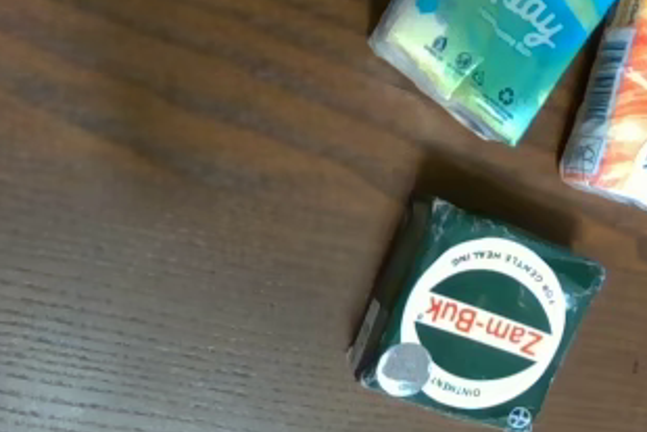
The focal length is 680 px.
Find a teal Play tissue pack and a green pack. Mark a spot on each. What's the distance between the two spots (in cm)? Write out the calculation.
Teal Play tissue pack: at (504, 1), depth: about 18.1 cm
Green pack: at (485, 293), depth: about 20.6 cm
Offset in the image plane: about 7.8 cm
Depth offset = 20.6 - 18.1 = 2.5 cm
Straight-line distance = sqrt(offset in the image plane^2 + depth offset^2) = sqrt(7.8^2 + 2.5^2) = 8.2 cm
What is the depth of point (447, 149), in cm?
22.1
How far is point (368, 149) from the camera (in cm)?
21.5
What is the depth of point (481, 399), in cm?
21.6
